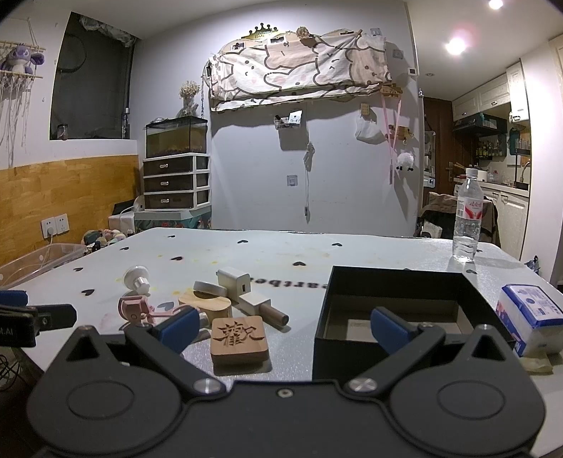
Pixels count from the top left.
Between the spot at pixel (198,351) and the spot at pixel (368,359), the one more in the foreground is the spot at pixel (368,359).
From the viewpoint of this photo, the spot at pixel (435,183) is 2.99 m away.
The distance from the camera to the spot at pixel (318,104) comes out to 1.23 m.
